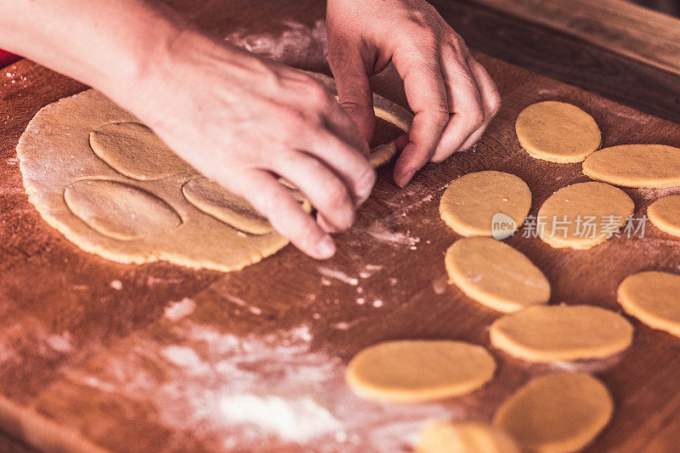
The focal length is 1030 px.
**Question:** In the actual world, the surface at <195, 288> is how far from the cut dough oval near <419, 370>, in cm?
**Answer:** ~15.3 centimetres

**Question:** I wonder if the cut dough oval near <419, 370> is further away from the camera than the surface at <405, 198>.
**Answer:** nope

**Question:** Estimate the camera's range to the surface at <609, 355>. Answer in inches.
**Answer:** ~23.9 inches

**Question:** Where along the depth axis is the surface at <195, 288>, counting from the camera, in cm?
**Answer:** ~64.2 centimetres

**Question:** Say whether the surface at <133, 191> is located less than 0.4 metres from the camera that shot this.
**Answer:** nope

